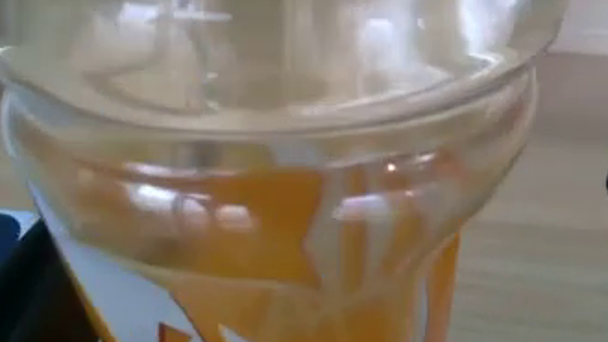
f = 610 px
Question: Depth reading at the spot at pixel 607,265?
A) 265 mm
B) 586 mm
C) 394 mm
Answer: A)

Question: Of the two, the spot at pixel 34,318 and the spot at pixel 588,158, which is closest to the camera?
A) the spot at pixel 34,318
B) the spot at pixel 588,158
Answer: A)

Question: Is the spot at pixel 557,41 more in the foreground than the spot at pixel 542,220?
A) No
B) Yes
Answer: A)

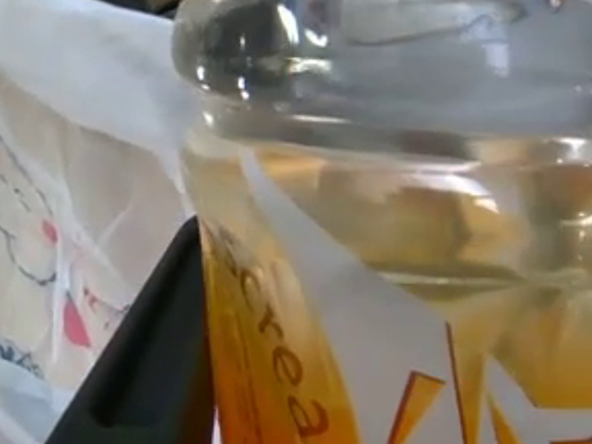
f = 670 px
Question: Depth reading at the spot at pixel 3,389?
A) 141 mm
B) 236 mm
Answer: B)

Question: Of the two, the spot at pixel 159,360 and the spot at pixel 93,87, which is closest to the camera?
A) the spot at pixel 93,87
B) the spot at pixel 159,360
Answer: B)

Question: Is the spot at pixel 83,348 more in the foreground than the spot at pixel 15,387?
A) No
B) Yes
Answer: A)

